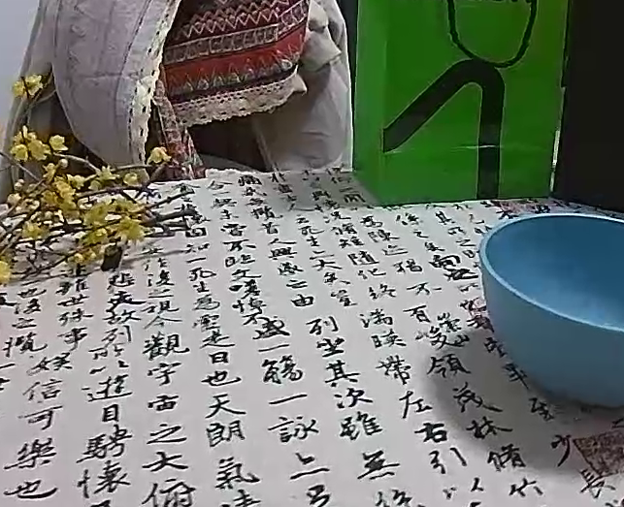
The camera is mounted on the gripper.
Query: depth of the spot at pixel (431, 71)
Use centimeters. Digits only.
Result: 61.2
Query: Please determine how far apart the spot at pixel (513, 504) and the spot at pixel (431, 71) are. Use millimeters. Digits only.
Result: 406
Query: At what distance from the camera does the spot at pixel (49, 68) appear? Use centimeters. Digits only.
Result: 116.0
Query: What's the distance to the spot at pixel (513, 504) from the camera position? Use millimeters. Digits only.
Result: 315
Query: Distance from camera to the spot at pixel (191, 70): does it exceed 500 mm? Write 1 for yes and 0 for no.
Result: 1
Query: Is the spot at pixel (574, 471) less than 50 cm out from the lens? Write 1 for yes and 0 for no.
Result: 1
